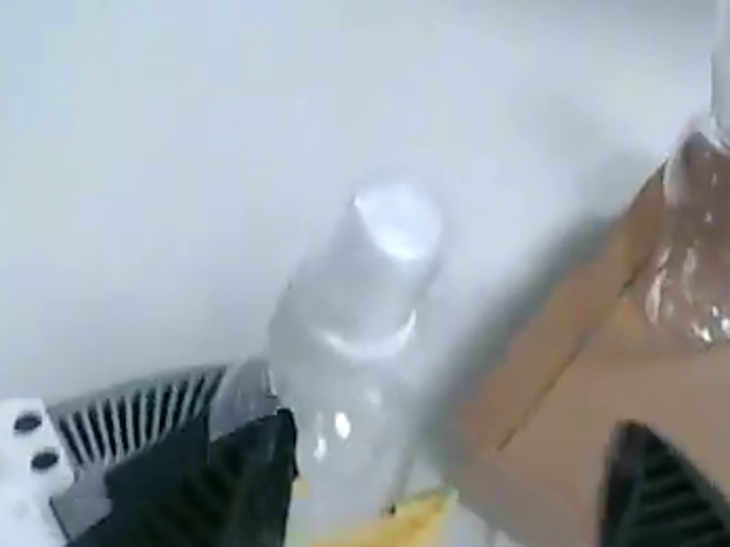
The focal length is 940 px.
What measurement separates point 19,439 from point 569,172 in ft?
0.912

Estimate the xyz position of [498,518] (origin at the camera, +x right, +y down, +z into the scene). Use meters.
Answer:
(0.044, 0.082, 0.314)

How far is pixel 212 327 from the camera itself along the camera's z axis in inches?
15.05

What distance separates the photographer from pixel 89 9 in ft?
1.682

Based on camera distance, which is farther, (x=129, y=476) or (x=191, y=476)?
(x=129, y=476)

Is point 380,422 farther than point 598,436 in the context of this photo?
No

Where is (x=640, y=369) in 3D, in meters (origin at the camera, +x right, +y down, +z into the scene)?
(0.102, 0.036, 0.348)

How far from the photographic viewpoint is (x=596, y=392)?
0.345 meters

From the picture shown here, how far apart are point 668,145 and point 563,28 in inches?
3.47

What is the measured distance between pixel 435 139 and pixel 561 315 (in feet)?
0.424

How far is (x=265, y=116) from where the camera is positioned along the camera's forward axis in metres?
0.450

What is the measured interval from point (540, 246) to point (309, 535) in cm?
22.3

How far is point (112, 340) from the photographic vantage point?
0.385 meters

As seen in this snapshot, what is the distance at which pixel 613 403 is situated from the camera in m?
0.341

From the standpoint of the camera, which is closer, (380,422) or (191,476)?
(191,476)

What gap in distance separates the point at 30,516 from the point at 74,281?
0.243 meters

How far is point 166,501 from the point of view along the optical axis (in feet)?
0.365

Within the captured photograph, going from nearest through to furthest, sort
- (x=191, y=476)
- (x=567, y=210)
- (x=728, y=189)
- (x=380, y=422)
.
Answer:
1. (x=191, y=476)
2. (x=380, y=422)
3. (x=728, y=189)
4. (x=567, y=210)

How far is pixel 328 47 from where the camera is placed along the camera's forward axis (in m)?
0.472

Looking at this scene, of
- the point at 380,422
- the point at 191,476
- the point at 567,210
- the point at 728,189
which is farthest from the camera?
the point at 567,210

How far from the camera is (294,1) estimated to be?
49.6 centimetres

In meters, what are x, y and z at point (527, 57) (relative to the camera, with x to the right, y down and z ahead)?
(0.077, -0.102, 0.449)

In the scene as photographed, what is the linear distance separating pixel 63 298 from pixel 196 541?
1.037 feet
